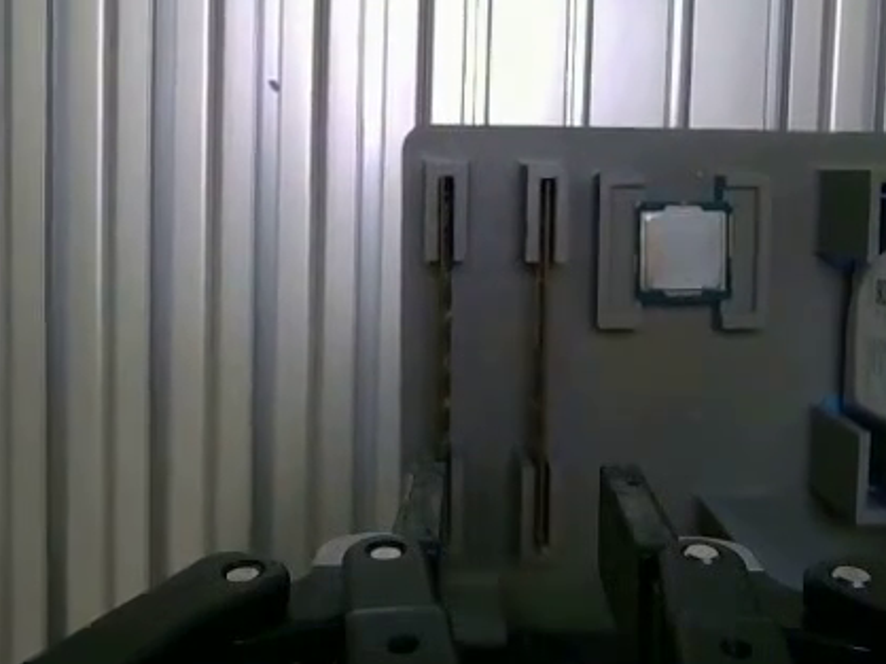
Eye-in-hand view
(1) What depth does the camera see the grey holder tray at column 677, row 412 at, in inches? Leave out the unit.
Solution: 13
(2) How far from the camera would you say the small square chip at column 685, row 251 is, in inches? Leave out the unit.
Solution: 12
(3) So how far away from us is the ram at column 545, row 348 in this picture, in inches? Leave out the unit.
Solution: 12
